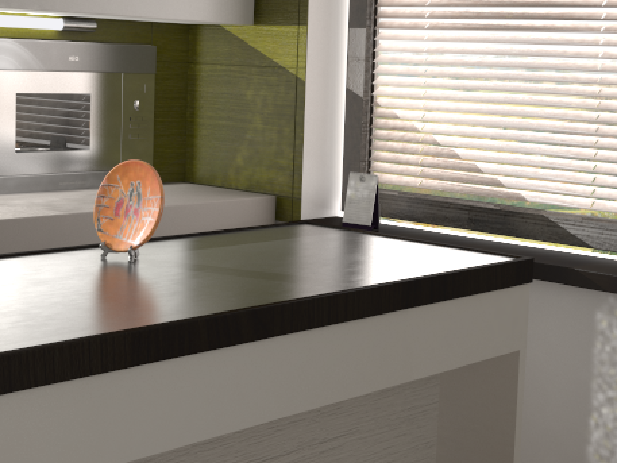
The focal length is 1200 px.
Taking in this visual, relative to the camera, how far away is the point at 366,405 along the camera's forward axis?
2.49 metres

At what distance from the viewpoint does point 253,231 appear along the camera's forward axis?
2.77 meters

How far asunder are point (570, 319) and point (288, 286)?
1.29 m

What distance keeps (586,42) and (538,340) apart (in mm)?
838

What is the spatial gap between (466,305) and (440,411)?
413 millimetres

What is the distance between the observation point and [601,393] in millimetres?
3137

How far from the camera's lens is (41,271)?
7.18ft

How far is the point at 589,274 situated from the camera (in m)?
3.07

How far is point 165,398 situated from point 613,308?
5.35 ft

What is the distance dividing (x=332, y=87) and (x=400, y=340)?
178cm

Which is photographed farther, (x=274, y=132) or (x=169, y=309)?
(x=274, y=132)

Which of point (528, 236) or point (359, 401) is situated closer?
point (359, 401)

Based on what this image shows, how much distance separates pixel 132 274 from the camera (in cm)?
219

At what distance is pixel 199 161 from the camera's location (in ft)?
13.6

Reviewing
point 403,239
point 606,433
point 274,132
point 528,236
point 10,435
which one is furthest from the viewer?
point 274,132

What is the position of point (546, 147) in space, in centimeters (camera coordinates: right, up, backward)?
(69, 24, -342)

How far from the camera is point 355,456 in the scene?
2490 mm

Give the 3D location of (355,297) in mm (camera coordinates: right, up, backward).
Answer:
(83, -115, -2095)

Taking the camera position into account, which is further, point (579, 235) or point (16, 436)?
point (579, 235)

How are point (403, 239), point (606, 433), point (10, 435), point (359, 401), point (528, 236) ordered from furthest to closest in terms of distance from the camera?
point (528, 236) > point (606, 433) > point (403, 239) > point (359, 401) > point (10, 435)

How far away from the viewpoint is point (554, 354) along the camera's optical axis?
3227mm

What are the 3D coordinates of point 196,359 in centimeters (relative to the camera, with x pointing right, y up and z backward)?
(-17, -19, -184)

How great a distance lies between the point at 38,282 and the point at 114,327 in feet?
1.20
